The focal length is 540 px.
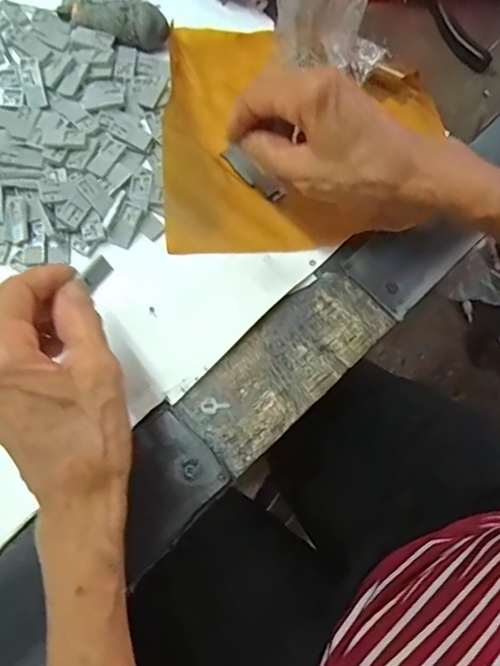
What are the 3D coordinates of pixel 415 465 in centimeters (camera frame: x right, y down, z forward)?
(13.7, 11.1, 45.1)

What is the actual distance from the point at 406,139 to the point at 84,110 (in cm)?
22.6

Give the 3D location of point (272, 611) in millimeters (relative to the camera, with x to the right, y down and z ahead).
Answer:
(16, 206, 400)

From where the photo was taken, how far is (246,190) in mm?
364

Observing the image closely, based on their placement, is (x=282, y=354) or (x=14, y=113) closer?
(x=282, y=354)

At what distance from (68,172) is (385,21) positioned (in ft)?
0.890

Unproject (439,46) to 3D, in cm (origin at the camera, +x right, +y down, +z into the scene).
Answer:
(14.6, -22.1, 41.6)

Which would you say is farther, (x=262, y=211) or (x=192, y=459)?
(x=262, y=211)

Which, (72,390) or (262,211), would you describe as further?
(262,211)

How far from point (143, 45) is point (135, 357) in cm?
23.3

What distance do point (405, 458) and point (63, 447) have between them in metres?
0.322

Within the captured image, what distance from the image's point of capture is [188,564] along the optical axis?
0.417 meters

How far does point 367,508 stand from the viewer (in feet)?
1.408

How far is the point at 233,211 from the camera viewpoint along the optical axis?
0.351 m

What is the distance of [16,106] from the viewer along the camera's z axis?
37.1cm

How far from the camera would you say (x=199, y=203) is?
1.146 feet

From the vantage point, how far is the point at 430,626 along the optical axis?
0.948 feet

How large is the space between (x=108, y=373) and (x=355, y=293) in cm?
17.8

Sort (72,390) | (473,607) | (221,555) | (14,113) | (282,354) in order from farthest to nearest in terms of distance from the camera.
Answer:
(221,555)
(14,113)
(282,354)
(473,607)
(72,390)

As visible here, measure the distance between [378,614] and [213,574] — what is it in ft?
0.463

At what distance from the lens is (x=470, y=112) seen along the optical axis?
40.2 cm

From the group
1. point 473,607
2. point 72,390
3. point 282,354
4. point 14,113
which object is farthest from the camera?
point 14,113

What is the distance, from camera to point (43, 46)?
391 mm
